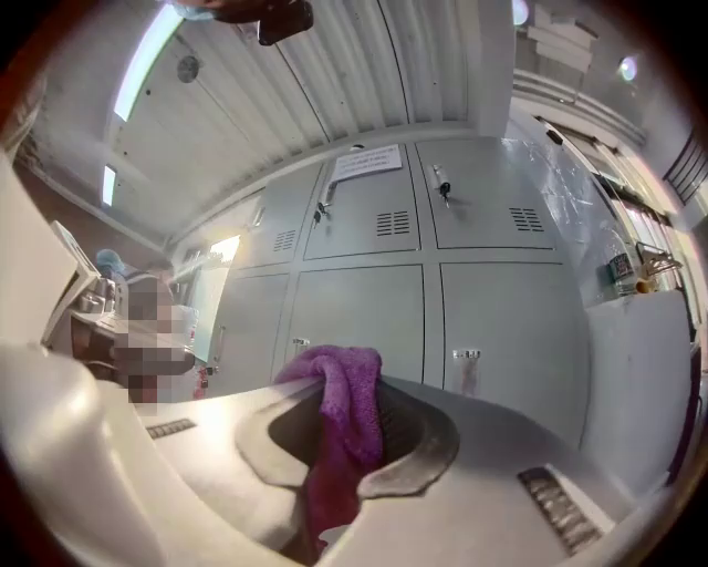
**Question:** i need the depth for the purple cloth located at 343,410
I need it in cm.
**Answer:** 6.9 centimetres, roughly.

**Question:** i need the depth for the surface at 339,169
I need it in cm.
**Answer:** 47.6 centimetres, roughly.

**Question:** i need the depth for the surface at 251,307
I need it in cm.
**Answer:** 39.1 centimetres, roughly.

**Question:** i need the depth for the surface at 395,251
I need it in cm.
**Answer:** 31.3 centimetres, roughly.

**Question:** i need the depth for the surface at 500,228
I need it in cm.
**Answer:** 25.5 centimetres, roughly.

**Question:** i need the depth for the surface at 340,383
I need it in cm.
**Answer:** 7.9 centimetres, roughly.

